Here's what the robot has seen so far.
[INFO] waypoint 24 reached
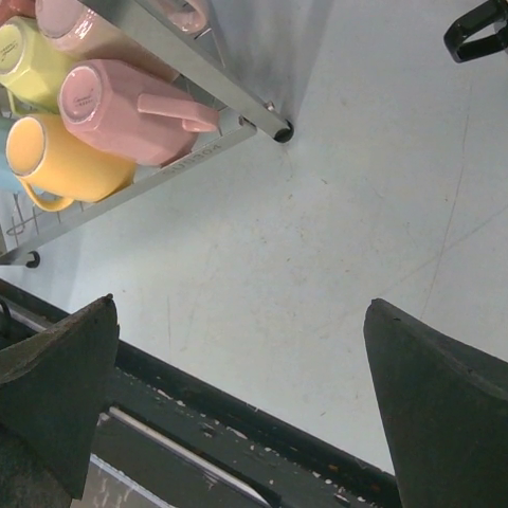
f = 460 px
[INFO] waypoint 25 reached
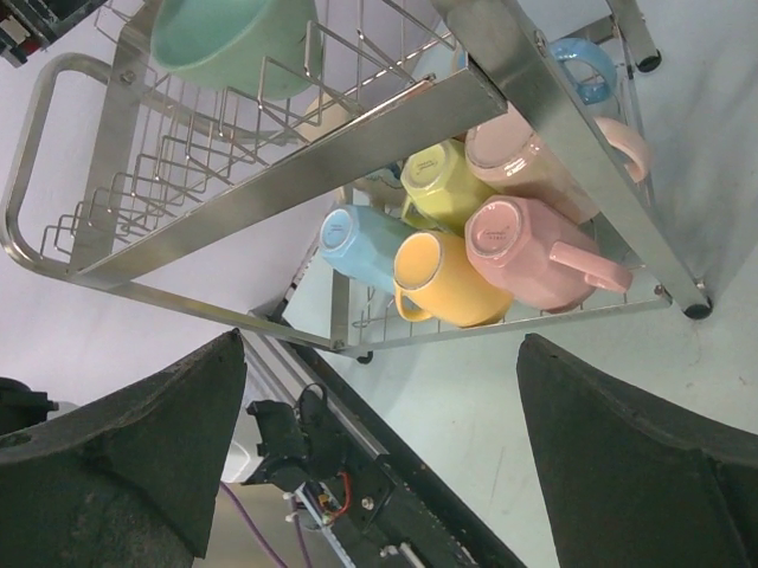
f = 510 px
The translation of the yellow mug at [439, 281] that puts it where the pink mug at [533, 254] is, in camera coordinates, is 6.6 cm to the right, 1.9 cm up and 5.2 cm back.
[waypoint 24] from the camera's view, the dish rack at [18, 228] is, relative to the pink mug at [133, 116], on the left.
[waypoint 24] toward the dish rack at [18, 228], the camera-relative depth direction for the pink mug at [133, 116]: farther
